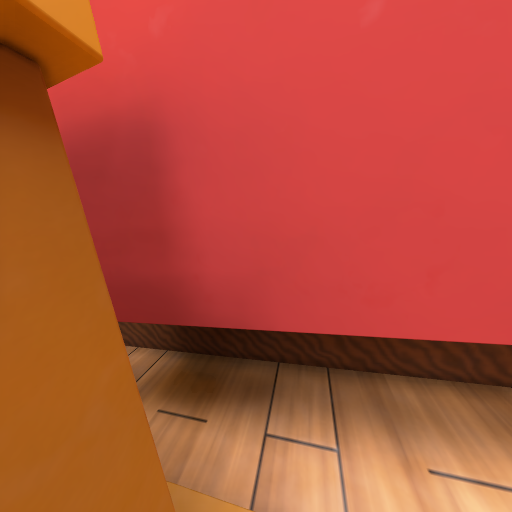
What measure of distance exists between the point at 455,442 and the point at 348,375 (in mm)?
184

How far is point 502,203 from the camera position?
0.558ft

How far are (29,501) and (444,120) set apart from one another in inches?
13.26

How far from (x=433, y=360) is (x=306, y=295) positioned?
0.421 metres

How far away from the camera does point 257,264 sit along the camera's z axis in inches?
9.77

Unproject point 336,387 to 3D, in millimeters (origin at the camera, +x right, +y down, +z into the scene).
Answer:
(190, 311, 435)

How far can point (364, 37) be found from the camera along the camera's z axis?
16.9cm

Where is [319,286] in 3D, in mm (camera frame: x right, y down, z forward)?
(80, 39, 233)

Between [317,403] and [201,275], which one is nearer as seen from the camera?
[201,275]

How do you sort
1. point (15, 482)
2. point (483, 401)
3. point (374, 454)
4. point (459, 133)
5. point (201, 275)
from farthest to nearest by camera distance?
1. point (483, 401)
2. point (374, 454)
3. point (201, 275)
4. point (459, 133)
5. point (15, 482)

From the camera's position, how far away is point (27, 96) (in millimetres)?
65

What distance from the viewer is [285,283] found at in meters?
0.244

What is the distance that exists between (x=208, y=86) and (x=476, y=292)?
36.9cm

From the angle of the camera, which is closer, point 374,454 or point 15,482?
point 15,482

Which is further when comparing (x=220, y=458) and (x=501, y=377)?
(x=501, y=377)

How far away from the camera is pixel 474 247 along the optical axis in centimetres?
18.3

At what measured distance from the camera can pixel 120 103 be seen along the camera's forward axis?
24.6 cm

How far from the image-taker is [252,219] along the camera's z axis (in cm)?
23.6

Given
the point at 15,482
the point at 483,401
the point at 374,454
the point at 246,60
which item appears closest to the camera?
the point at 15,482

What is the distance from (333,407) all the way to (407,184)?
44.6 cm

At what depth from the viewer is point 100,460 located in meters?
0.080

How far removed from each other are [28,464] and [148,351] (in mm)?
710

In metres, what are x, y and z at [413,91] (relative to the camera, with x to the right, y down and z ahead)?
(0.144, -0.151, 0.168)
